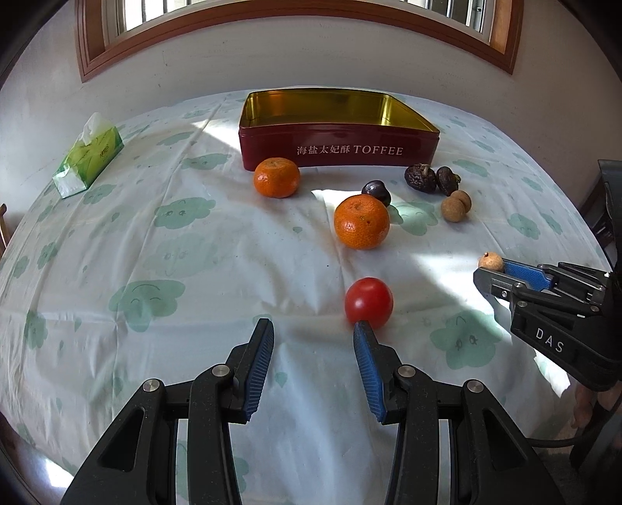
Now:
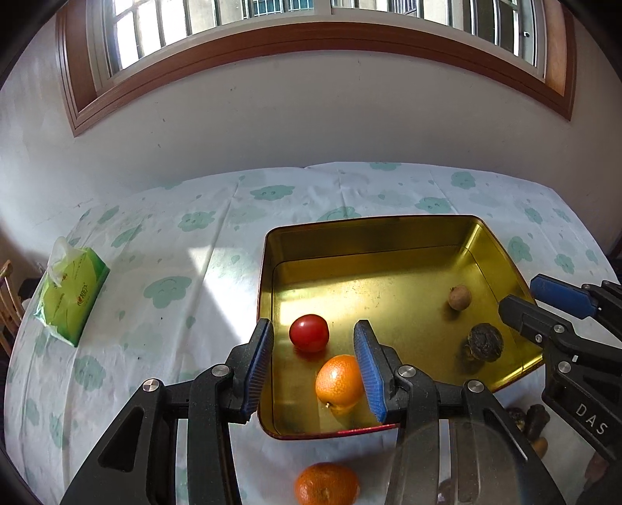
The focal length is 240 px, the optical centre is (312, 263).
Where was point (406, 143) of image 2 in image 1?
[355, 81]
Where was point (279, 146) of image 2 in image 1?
[256, 82]
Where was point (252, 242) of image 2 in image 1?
[237, 115]
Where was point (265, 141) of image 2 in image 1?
[246, 79]
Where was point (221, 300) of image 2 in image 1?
[215, 133]
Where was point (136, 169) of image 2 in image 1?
[136, 106]
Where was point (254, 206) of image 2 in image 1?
[238, 104]
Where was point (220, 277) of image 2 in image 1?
[215, 127]
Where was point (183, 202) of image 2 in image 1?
[184, 109]
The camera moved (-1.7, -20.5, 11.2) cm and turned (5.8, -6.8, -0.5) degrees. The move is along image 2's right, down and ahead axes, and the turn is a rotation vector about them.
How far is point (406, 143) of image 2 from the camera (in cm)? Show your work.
Same point in image 1: (355, 81)
Lens distortion: too large to triangulate
Estimated depth ≈ 48.0 cm
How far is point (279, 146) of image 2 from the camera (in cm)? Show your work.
Same point in image 1: (256, 82)
Lens distortion: too large to triangulate
Estimated depth ≈ 49.6 cm
